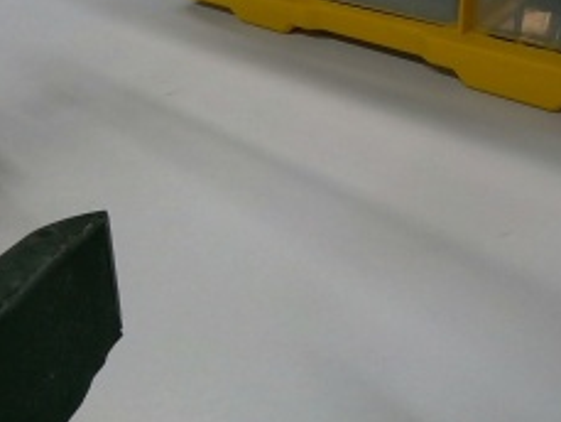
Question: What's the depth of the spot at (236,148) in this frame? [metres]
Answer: 0.271 metres.

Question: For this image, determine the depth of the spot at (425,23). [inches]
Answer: 11.4 inches.

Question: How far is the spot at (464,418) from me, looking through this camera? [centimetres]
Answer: 15.0 centimetres.

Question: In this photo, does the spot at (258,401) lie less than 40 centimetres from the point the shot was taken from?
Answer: Yes.

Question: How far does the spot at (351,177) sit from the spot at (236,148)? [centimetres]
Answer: 6.5 centimetres.

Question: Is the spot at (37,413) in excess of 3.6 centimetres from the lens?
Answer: Yes.

